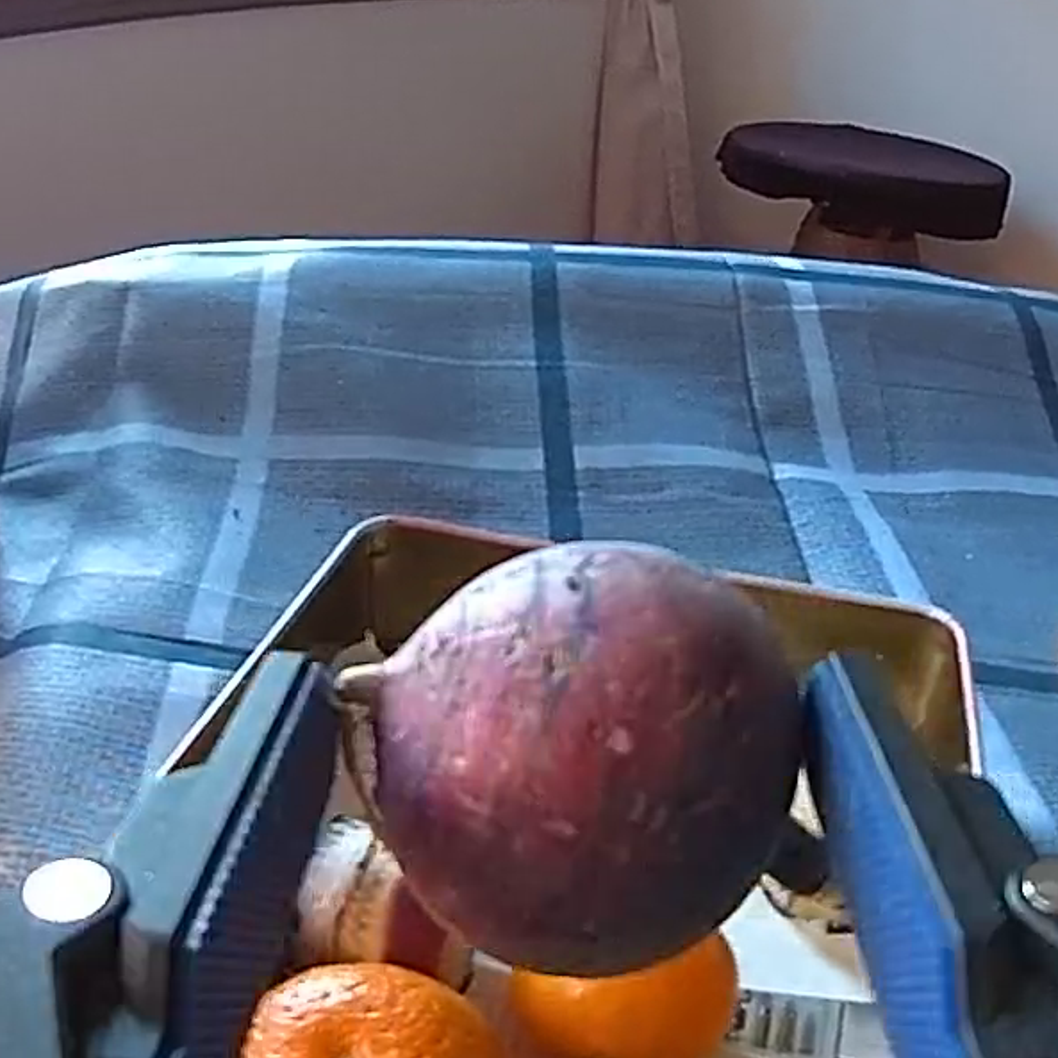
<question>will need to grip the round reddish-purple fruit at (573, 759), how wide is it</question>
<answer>5 cm</answer>
